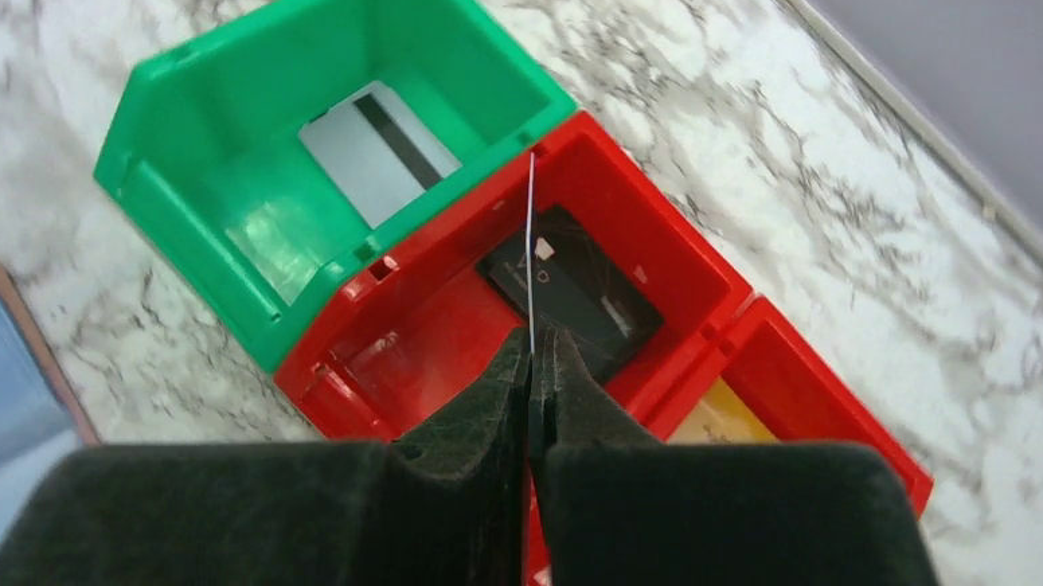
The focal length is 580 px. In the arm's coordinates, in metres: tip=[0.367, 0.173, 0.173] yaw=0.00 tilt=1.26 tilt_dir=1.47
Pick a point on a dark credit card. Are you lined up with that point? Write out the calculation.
Dark credit card: pixel (569, 284)
Where the gripper would land if lowered vertically: (452, 412)
Offset right in the image ≈ 0.055 m
Offset up in the image ≈ 0.067 m
Image right, in the arm's axes = (cos(yaw), sin(yaw)) = (cos(0.00), sin(0.00)) = (1.000, 0.000)
Image up, in the arm's axes = (-sin(yaw), cos(yaw)) = (0.000, 1.000)
Move = offset right × image right + offset up × image up = 0.055 × (1.000, 0.000) + 0.067 × (0.000, 1.000) = (0.055, 0.067) m
Goal = tip + move = (0.367, 0.173) + (0.055, 0.067) = (0.422, 0.240) m
Distance to move = √(0.055² + 0.067²) = 0.087 m
Lined up (within 0.02 m)? 0.087 ≥ 0.02, so no
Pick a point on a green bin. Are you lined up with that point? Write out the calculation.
Green bin: pixel (194, 211)
Where the gripper would land if lowered vertically: (452, 412)
Offset right in the image ≈ -0.121 m
Offset up in the image ≈ 0.075 m
Image right, in the arm's axes = (cos(yaw), sin(yaw)) = (cos(0.00), sin(0.00)) = (1.000, 0.000)
Image up, in the arm's axes = (-sin(yaw), cos(yaw)) = (0.000, 1.000)
Move = offset right × image right + offset up × image up = -0.121 × (1.000, 0.000) + 0.075 × (0.000, 1.000) = (-0.121, 0.075) m
Goal = tip + move = (0.367, 0.173) + (-0.121, 0.075) = (0.246, 0.248) m
Distance to move = √((-0.121)² + 0.075²) = 0.142 m
Lined up (within 0.02 m)? 0.142 ≥ 0.02, so no
